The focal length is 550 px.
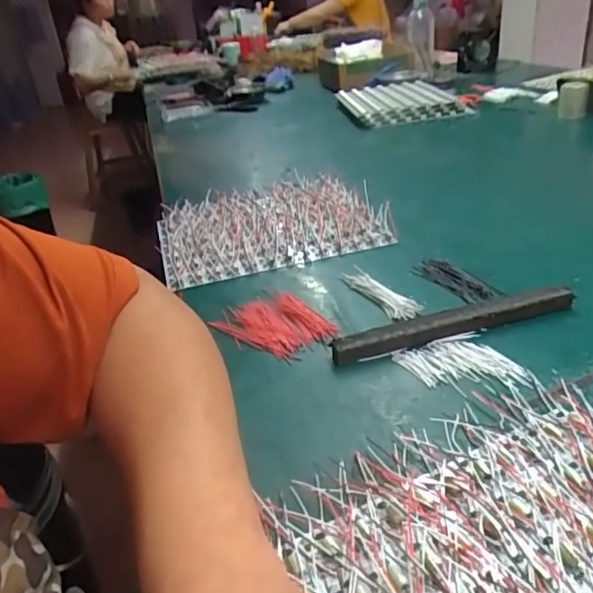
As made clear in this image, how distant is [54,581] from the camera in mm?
297

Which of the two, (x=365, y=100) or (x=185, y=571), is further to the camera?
(x=365, y=100)

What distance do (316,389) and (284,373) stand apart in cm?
3.7

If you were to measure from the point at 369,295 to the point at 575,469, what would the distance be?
276mm

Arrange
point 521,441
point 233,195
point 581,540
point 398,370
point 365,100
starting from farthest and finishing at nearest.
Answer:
point 365,100 > point 233,195 > point 398,370 > point 521,441 > point 581,540

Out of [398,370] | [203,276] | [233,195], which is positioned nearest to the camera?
[398,370]

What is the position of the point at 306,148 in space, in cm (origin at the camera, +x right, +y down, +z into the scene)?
(2.5, -35.2, 130.2)

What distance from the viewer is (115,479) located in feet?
2.433

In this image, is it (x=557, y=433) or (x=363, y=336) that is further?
(x=363, y=336)

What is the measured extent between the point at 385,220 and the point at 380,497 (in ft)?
1.545

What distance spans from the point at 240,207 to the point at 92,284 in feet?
1.720

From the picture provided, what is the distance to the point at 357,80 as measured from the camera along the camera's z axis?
1.744m

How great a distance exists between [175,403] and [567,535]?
0.236m

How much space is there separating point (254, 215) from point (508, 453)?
0.518 meters

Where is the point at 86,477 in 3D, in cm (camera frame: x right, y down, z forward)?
(-28.3, 24.4, 73.9)

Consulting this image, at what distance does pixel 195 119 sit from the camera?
1684 mm

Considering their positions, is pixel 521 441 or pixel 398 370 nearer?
pixel 521 441

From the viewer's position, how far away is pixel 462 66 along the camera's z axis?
6.218 ft

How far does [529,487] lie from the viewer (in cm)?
34.5

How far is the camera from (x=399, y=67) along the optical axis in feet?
5.846

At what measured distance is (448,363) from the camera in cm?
47.0

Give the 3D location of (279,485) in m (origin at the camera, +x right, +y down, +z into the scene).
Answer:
(-0.011, 0.127, 0.367)

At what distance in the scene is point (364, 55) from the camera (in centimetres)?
197.8
